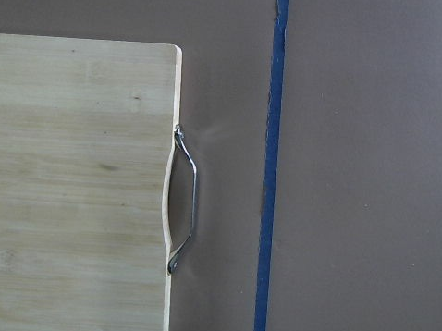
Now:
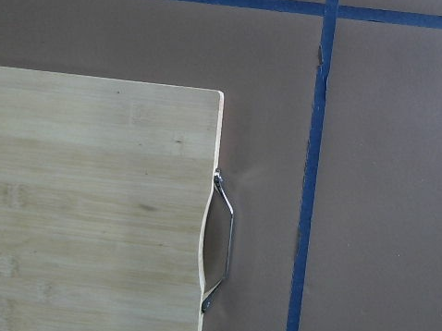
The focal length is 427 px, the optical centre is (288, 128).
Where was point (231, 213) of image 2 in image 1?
[194, 169]
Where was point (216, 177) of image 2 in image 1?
[177, 133]
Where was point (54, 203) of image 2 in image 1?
[11, 168]
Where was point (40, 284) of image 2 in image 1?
[0, 251]
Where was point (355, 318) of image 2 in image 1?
[326, 271]
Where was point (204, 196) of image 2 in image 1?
[165, 152]
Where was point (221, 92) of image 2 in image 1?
[178, 47]
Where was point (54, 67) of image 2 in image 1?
[8, 30]
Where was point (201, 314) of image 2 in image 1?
[167, 275]
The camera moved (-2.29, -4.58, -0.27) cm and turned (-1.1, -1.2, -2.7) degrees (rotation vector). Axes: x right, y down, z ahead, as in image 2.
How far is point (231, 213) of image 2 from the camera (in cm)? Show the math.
Match in image 1: (194, 169)
Lens distortion: small
With the camera's turn undone = (194, 169) rotated by (1.1, 1.2, 2.7) degrees = (202, 156)
Shift in y = 156 − 213 = -57 px
Pixels from centre = 156 − 128 = 28 px
Depth = (focal length × move down − pixels from centre × move ahead) / shift = (427 × (-4.58) − 28 × (-0.27)) / (-57) = (-1955.66 − (-7.56)) / (-57) = -1948.1 / (-57) = 34.2 cm
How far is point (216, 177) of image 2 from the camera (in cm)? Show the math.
Match in image 1: (177, 133)
Lens distortion: small
With the camera's turn undone = (177, 133) rotated by (1.1, 1.2, 2.7) degrees = (187, 120)
Shift in y = 120 − 177 = -57 px
Pixels from centre = 120 − 128 = -8 px
Depth = (focal length × move down − pixels from centre × move ahead) / shift = (427 × (-4.58) − (-8) × (-0.27)) / (-57) = (-1955.66 − 2.16) / (-57) = -1957.82 / (-57) = 34.3 cm
